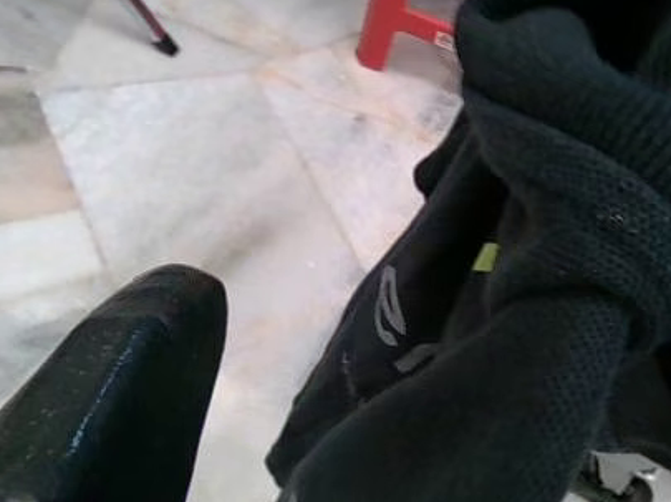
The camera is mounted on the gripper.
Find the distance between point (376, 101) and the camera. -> The distance between the camera and point (376, 101) comes out to 43.7 inches.
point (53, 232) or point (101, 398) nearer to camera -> From the camera's viewpoint, the closer of point (53, 232) and point (101, 398) is point (101, 398).
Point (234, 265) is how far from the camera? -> Seen from the camera, point (234, 265) lies at a depth of 37.2 inches.
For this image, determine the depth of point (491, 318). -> The distance between the camera and point (491, 318) comes out to 2.8 inches.
